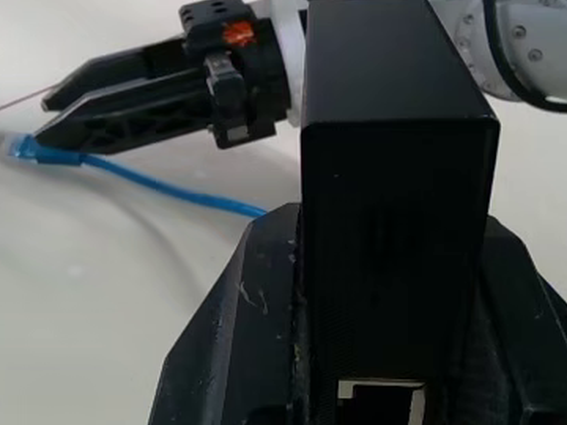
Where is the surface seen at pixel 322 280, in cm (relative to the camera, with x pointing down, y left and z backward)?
(0.8, -0.4, -7.2)

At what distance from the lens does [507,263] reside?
0.247 feet

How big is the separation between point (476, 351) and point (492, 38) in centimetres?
21.1

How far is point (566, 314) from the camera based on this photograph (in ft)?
0.23

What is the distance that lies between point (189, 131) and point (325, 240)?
0.21 metres

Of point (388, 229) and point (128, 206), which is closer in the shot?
point (388, 229)

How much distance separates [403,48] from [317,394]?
47 mm

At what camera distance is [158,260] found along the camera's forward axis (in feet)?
0.81

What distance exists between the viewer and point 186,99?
259mm

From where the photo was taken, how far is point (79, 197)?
0.26 meters

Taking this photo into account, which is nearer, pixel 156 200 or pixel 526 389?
pixel 526 389

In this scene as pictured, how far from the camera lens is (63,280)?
229 millimetres

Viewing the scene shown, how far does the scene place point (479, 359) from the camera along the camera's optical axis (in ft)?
0.23

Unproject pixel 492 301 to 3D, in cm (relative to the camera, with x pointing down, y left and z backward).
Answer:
(1.0, -2.4, -7.0)

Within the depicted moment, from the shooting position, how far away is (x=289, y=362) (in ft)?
0.20

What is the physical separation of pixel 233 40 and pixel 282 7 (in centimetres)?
2.5
